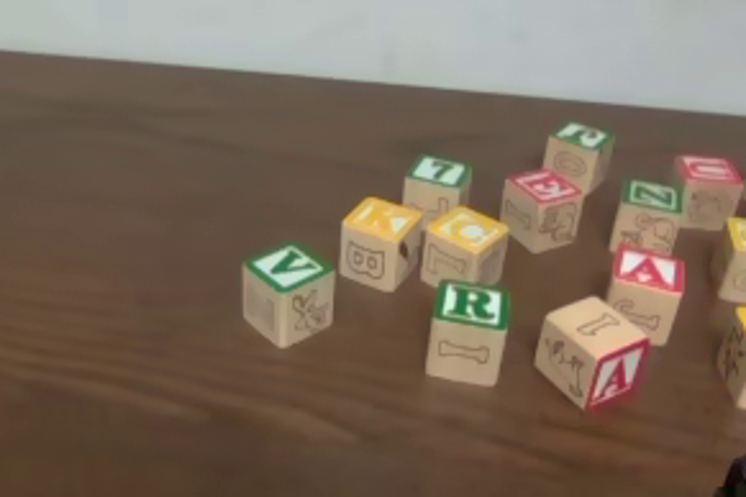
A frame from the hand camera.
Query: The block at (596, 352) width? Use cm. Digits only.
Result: 4.6
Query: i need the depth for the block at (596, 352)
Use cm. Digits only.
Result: 32.1
